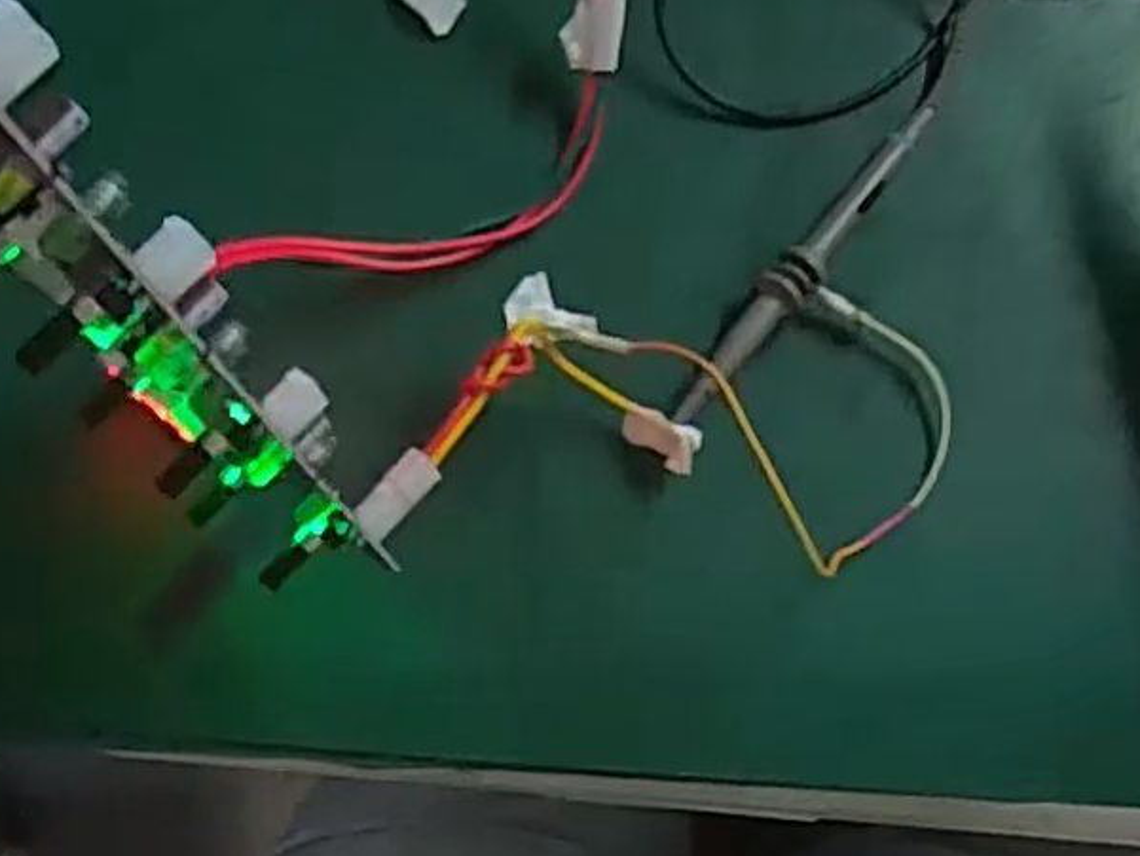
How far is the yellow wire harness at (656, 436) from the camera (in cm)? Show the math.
Edges: (401, 455), (930, 496)
Real size ≈ 15.3 cm
Size in the image = √((930 - 401)² + (496 - 455)²) = 531 px
Focal length ≈ 1240 px
Distance from the camera = focal length × real size / size in the image = 1240 × 15.3 / 531 = 35.7 cm
